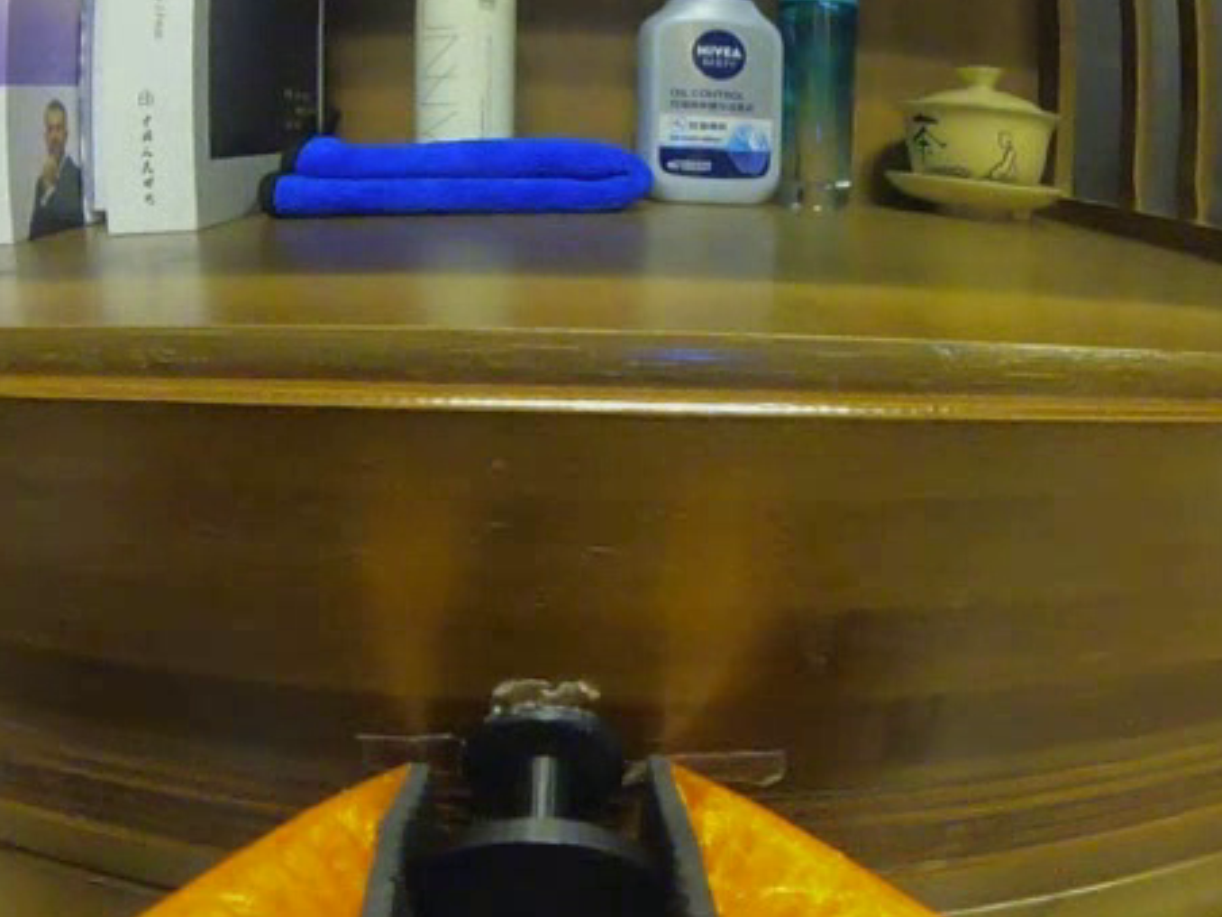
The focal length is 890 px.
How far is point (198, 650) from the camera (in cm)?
14.4
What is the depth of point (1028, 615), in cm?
13.6
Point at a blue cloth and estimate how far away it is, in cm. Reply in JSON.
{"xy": [528, 171], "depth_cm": 30.0}
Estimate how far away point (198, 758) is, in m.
0.153
